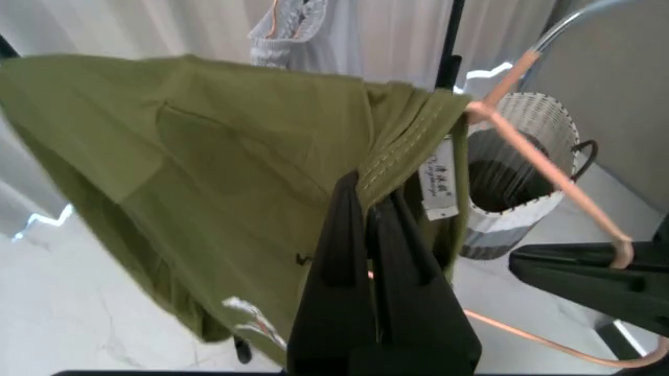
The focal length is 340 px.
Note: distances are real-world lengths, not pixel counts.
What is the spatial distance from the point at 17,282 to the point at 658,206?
8.108 ft

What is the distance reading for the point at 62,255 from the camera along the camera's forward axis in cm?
131.9

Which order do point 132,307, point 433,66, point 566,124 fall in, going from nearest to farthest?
point 566,124 < point 132,307 < point 433,66

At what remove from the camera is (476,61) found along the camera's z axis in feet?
5.716

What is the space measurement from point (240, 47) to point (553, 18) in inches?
57.53

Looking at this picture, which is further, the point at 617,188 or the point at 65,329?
the point at 617,188

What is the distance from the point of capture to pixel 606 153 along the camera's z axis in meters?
1.431

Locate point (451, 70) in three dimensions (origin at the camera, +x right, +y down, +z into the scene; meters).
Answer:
(0.258, -0.262, 0.739)

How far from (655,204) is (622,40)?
2.120 ft

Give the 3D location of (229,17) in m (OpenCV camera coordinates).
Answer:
(-0.356, -0.595, 1.157)

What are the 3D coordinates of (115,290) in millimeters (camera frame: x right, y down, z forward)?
(-795, 369, 1226)

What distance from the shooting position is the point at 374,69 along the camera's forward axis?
5.017 feet

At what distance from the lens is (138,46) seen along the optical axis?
1111 millimetres

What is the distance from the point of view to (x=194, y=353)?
1091 millimetres

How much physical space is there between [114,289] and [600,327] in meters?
1.659

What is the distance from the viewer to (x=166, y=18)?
3.546ft

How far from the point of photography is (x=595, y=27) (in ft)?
4.402

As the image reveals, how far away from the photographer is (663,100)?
3.950 feet

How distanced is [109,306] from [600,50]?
2.115 metres

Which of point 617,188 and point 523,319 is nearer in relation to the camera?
point 523,319

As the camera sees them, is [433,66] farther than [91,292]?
Yes

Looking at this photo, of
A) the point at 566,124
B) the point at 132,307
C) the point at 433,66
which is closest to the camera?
the point at 566,124

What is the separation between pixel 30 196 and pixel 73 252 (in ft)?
0.898
